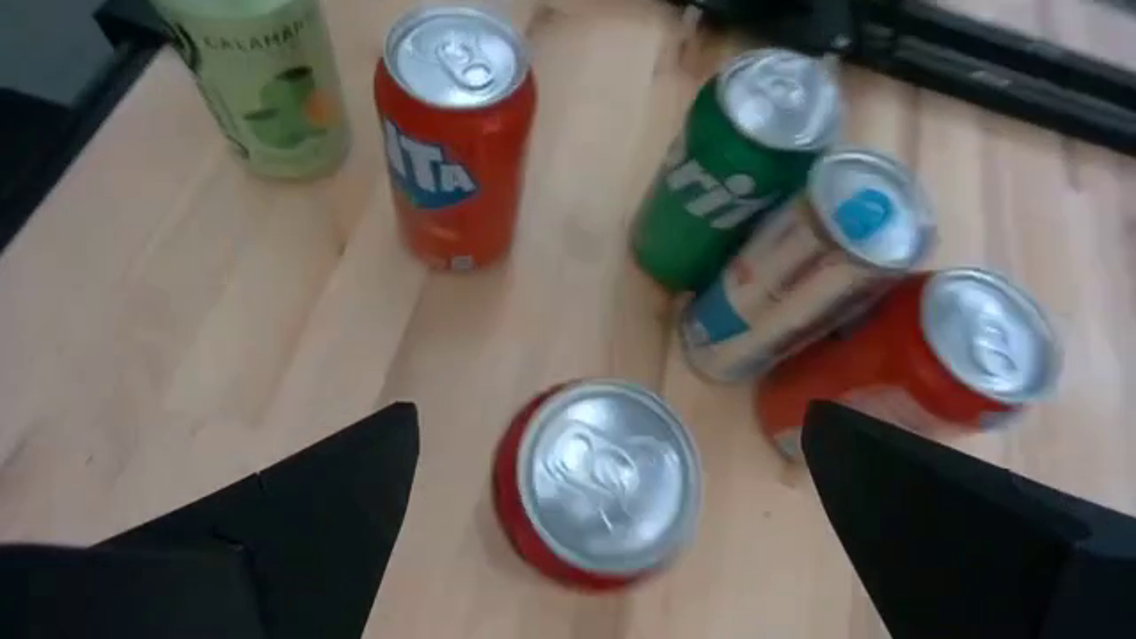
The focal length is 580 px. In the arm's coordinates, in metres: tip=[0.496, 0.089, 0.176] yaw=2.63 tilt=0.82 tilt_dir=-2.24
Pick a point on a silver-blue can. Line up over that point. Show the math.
Silver-blue can: pixel (808, 267)
Where the gripper would land: (566, 479)
Offset right in the image ≈ 0.094 m
Offset up in the image ≈ 0.082 m
Image right, in the arm's axes = (cos(yaw), sin(yaw)) = (cos(2.63), sin(2.63)) = (-0.872, 0.490)
Image up, in the arm's axes = (-sin(yaw), cos(yaw)) = (-0.490, -0.872)
Move = offset right × image right + offset up × image up = 0.094 × (-0.872, 0.490) + 0.082 × (-0.490, -0.872) = (-0.122, -0.025) m
Target = tip + move = (0.496, 0.089) + (-0.122, -0.025) = (0.374, 0.064) m
Distance to move = √((-0.122)² + (-0.025)²) = 0.125 m
Lined up before the move (within 0.02 m)? 0.125 ≥ 0.02, so no
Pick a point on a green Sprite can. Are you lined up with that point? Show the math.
Green Sprite can: pixel (737, 151)
Where the gripper would land: (566, 479)
Offset right in the image ≈ 0.071 m
Offset up in the image ≈ 0.133 m
Image right, in the arm's axes = (cos(yaw), sin(yaw)) = (cos(2.63), sin(2.63)) = (-0.872, 0.490)
Image up, in the arm's axes = (-sin(yaw), cos(yaw)) = (-0.490, -0.872)
Move = offset right × image right + offset up × image up = 0.071 × (-0.872, 0.490) + 0.133 × (-0.490, -0.872) = (-0.127, -0.081) m
Target = tip + move = (0.496, 0.089) + (-0.127, -0.081) = (0.369, 0.008) m
Distance to move = √((-0.127)² + (-0.081)²) = 0.151 m
Lined up (within 0.02 m)? 0.151 ≥ 0.02, so no
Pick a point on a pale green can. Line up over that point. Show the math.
Pale green can: pixel (267, 80)
Where the gripper would land: (566, 479)
Offset right in the image ≈ -0.127 m
Offset up in the image ≈ 0.175 m
Image right, in the arm's axes = (cos(yaw), sin(yaw)) = (cos(2.63), sin(2.63)) = (-0.872, 0.490)
Image up, in the arm's axes = (-sin(yaw), cos(yaw)) = (-0.490, -0.872)
Move = offset right × image right + offset up × image up = -0.127 × (-0.872, 0.490) + 0.175 × (-0.490, -0.872) = (0.025, -0.215) m
Target = tip + move = (0.496, 0.089) + (0.025, -0.215) = (0.521, -0.126) m
Distance to move = √(0.025² + (-0.215)²) = 0.216 m
Lined up before the move (within 0.02 m)? 0.216 ≥ 0.02, so no
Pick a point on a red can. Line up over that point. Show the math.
Red can: pixel (923, 364)
Where the gripper would land: (566, 479)
Offset right in the image ≈ 0.132 m
Offset up in the image ≈ 0.045 m
Image right, in the arm's axes = (cos(yaw), sin(yaw)) = (cos(2.63), sin(2.63)) = (-0.872, 0.490)
Image up, in the arm's axes = (-sin(yaw), cos(yaw)) = (-0.490, -0.872)
Move = offset right × image right + offset up × image up = 0.132 × (-0.872, 0.490) + 0.045 × (-0.490, -0.872) = (-0.137, 0.025) m
Target = tip + move = (0.496, 0.089) + (-0.137, 0.025) = (0.359, 0.114) m
Distance to move = √((-0.137)² + 0.025²) = 0.139 m
Lined up before the move (within 0.02 m)? 0.139 ≥ 0.02, so no
